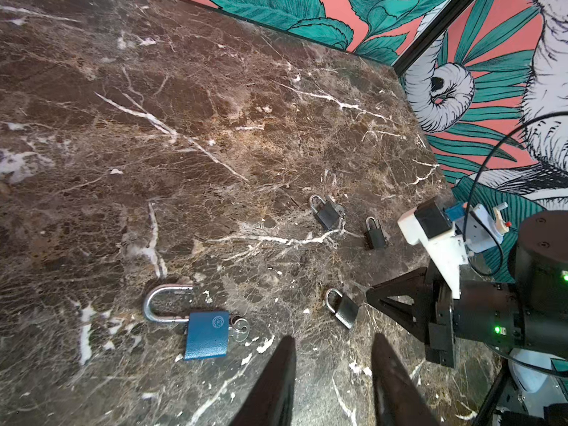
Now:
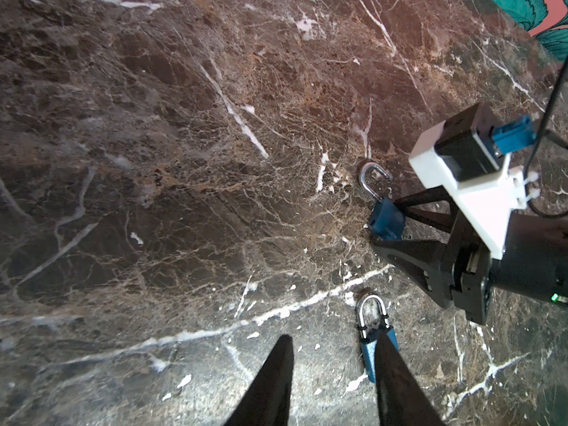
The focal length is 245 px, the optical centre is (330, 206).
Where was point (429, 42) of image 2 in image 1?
[223, 107]
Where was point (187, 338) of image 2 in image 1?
out of view
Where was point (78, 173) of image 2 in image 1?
out of view
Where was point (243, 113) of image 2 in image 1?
out of view
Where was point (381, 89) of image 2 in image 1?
[164, 186]
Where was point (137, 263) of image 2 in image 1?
out of view
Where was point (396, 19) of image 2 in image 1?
[169, 100]
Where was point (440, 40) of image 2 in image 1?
[238, 99]
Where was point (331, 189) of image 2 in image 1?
[108, 346]
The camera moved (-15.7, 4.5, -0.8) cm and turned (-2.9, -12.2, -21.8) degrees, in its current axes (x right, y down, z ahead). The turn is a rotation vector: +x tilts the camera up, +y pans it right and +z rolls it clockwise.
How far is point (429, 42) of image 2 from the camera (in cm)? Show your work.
In image 1: (223, 107)
Lens distortion: small, but non-square pixels can throw off triangulation
Depth by eye ~ 35.1 cm
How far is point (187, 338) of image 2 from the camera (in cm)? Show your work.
In image 1: out of view, so can't triangulate
Depth by eye ~ 17.0 cm
